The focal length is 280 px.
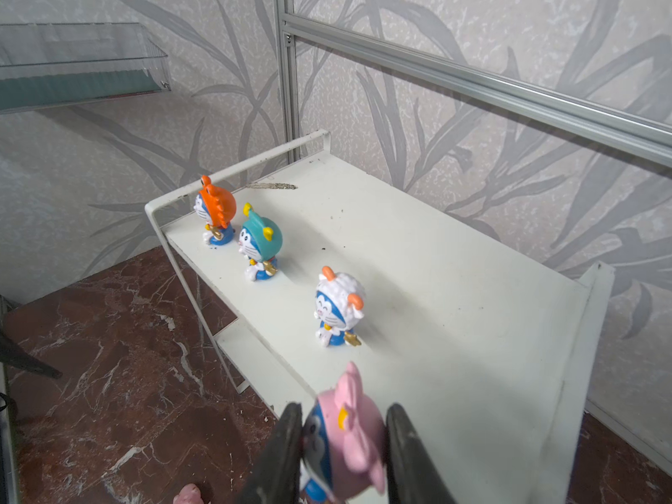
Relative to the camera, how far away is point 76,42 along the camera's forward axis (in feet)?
1.573

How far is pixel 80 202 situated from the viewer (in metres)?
0.606

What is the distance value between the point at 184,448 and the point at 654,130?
27.53 inches

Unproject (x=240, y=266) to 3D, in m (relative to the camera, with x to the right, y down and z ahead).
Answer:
(-0.073, 0.010, 0.217)

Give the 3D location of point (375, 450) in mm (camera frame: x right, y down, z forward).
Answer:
(10, 47, 71)

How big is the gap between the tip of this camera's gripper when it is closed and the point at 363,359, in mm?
79

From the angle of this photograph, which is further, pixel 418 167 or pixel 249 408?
pixel 418 167

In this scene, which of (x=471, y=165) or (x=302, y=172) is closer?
(x=302, y=172)

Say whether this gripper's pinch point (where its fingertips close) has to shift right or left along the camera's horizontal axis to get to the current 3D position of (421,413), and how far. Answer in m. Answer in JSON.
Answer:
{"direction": "right", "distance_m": 0.046}

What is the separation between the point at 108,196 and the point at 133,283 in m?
0.190

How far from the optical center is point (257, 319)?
18.7 cm

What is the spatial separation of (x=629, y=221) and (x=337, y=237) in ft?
1.350

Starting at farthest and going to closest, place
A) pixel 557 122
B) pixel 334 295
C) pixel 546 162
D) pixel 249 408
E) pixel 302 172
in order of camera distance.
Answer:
pixel 249 408 → pixel 546 162 → pixel 557 122 → pixel 302 172 → pixel 334 295

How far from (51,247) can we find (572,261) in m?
0.994

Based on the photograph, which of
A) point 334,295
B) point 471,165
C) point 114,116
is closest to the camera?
point 334,295

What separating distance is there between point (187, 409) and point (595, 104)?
69.0 centimetres

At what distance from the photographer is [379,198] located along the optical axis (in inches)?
11.19

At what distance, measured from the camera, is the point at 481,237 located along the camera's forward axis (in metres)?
0.252

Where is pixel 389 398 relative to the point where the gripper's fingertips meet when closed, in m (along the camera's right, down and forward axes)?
(0.029, 0.025, 0.062)

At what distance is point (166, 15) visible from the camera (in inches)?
21.41

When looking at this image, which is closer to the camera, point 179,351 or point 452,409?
point 452,409

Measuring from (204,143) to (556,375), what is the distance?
78.0cm

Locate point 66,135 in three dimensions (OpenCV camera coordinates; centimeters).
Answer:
(-50.2, -20.4, 53.9)

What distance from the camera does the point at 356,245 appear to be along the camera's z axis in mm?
238

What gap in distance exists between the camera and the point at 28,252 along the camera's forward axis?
0.592m

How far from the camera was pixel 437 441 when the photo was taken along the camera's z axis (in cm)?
14.3

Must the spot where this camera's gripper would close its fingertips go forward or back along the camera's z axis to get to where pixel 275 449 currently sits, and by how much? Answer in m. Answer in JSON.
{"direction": "back", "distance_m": 0.024}
